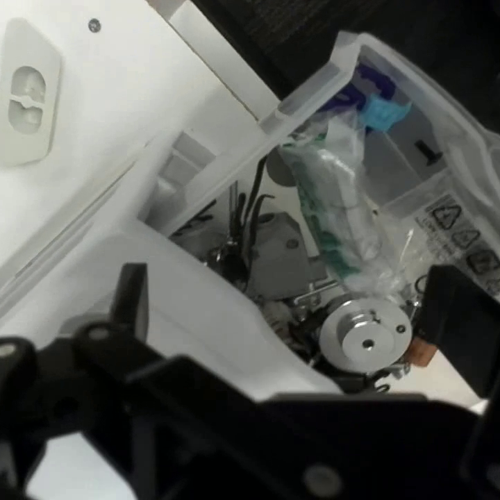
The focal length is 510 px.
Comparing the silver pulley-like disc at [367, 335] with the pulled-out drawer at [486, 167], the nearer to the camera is the pulled-out drawer.
